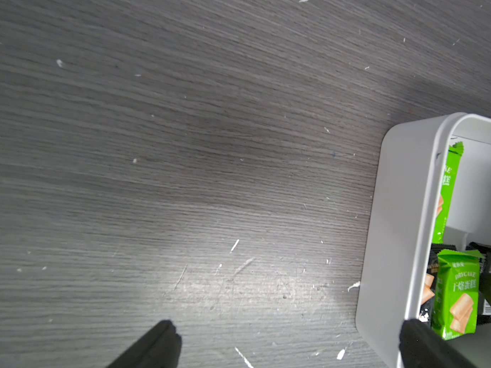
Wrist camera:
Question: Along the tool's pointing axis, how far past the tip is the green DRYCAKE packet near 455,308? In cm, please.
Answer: ~7.4 centimetres.

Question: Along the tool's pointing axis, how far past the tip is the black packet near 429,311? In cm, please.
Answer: ~7.3 centimetres.

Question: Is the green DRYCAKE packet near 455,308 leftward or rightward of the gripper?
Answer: Right.

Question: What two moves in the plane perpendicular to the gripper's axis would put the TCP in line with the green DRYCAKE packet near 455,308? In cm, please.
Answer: Right by 14.2 centimetres / down by 7.2 centimetres.

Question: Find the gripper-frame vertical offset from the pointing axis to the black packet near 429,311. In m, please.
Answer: Down by 0.074 metres.

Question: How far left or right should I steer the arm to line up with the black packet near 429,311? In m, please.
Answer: Right by 0.120 metres.

